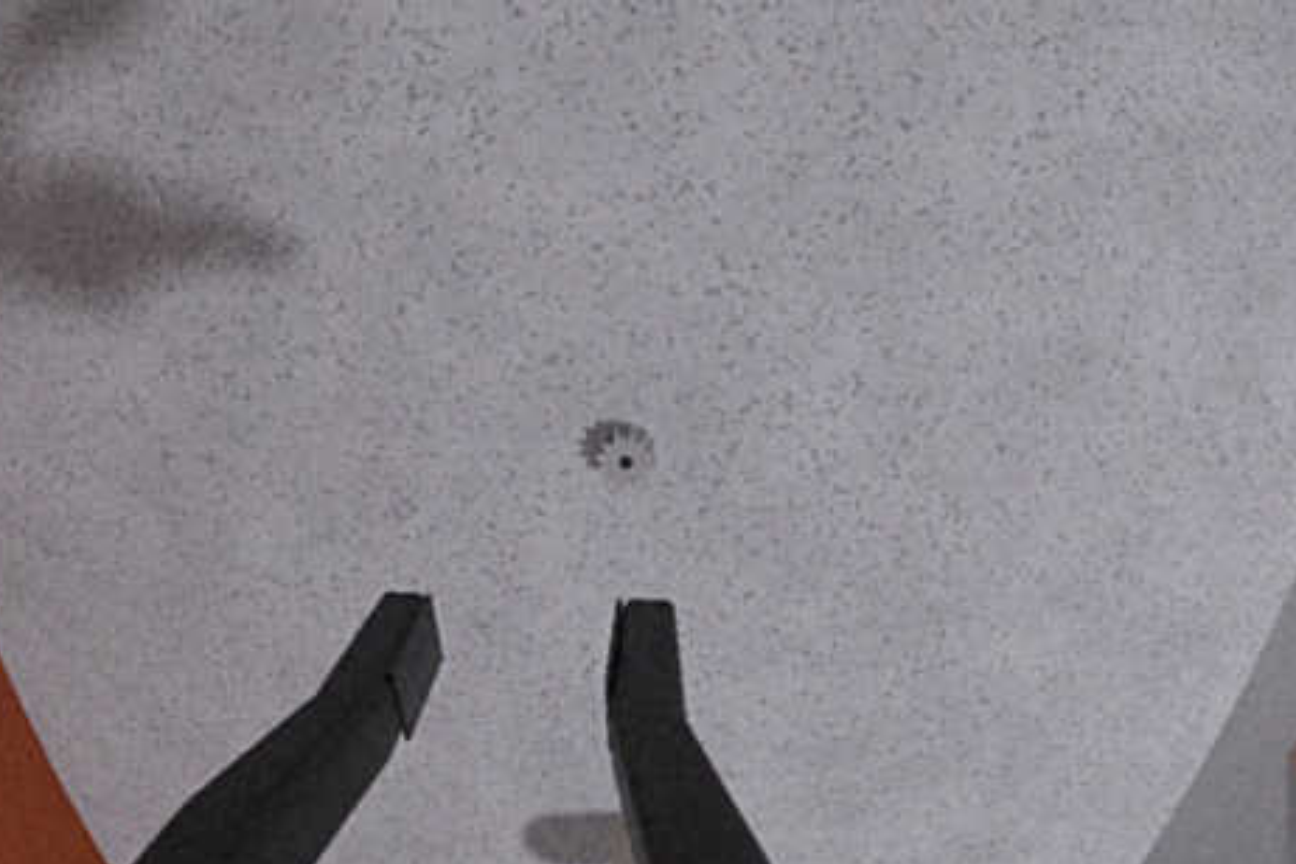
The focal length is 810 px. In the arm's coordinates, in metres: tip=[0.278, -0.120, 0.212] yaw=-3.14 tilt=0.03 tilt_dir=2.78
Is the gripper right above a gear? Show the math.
Gear: pixel (621, 464)
Spot straight below the gripper: (608, 309)
Gap right in the image ≈ 0.004 m
Gap up in the image ≈ -0.061 m
Image right, in the arm's axes = (cos(yaw), sin(yaw)) = (cos(-3.14), sin(-3.14)) = (-1.000, -0.002)
Image up, in the arm's axes = (-sin(yaw), cos(yaw)) = (0.002, -1.000)
Move = gap right × image right + gap up × image up = 0.004 × (-1.000, -0.002) + (-0.061) × (0.002, -1.000) = (-0.004, 0.061) m
Goal = tip + move = (0.278, -0.120) + (-0.004, 0.061) = (0.274, -0.059) m
Length of the move = √((-0.004)² + 0.061²) = 0.061 m
Lined up (within 0.02 m)? 0.061 ≥ 0.02, so no
